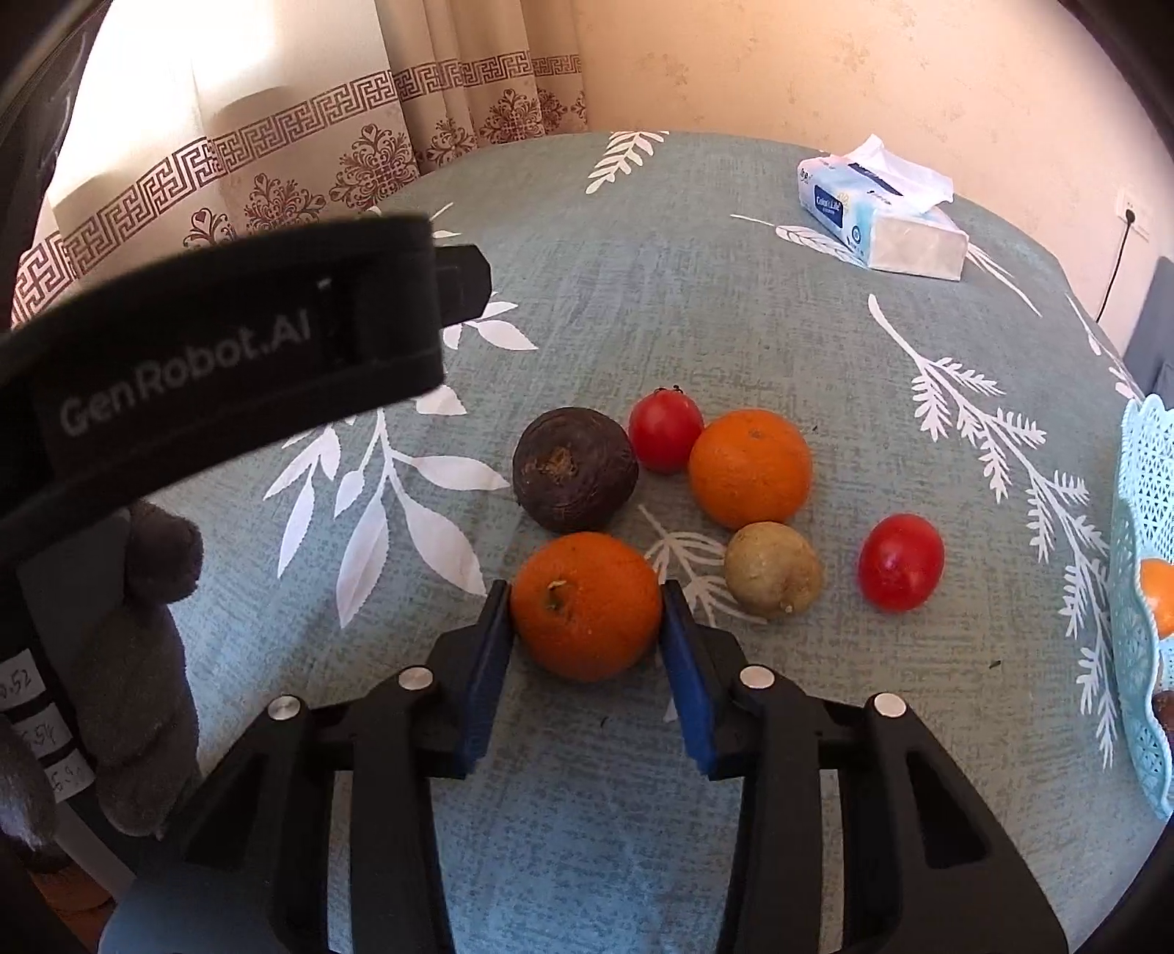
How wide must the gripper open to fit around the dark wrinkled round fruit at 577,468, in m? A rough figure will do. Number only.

0.04

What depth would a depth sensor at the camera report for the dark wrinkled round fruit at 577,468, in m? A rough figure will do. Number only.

0.13

